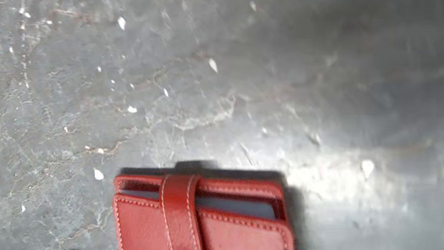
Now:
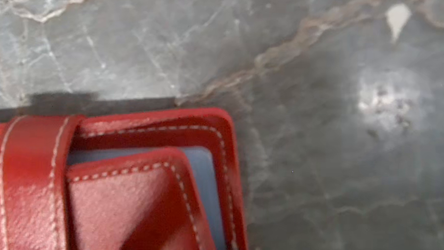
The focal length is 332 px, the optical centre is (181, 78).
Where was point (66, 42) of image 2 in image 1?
[193, 142]
